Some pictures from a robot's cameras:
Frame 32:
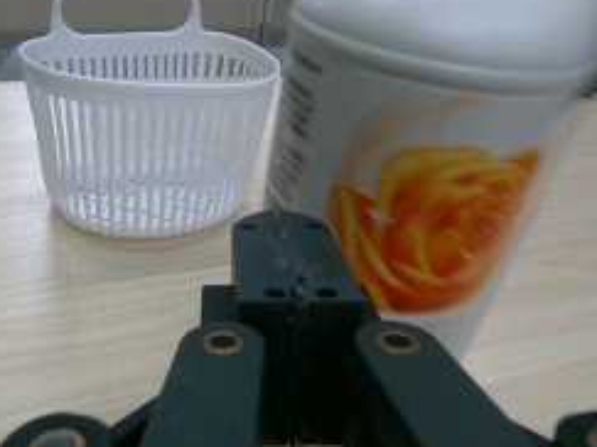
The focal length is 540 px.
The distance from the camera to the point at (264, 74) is 31.9 centimeters.
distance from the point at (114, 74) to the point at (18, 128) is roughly 12.2 centimeters
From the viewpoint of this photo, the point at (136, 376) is 22.3 centimeters away.
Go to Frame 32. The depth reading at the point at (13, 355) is 21.9 centimeters.
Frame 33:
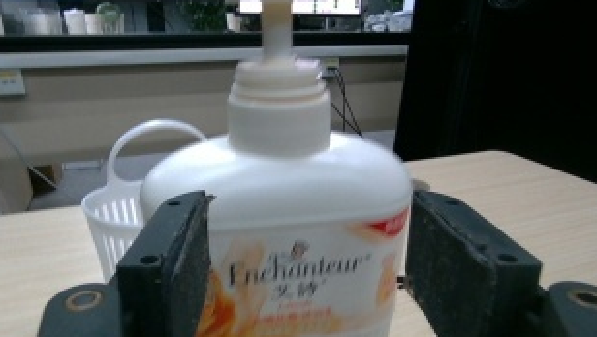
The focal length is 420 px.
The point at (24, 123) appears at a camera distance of 139.3 centimeters.
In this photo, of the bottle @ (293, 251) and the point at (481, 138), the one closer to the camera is the bottle @ (293, 251).
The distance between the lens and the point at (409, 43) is 137.0 centimeters.
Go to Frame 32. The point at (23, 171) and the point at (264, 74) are 17.3 centimeters apart.
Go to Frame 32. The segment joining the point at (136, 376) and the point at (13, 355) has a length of 5.5 centimeters.
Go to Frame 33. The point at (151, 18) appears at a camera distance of 184.3 centimeters.
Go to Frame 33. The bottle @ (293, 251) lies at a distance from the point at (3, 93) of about 155.9 centimeters.
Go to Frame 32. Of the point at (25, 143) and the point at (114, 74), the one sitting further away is the point at (25, 143).
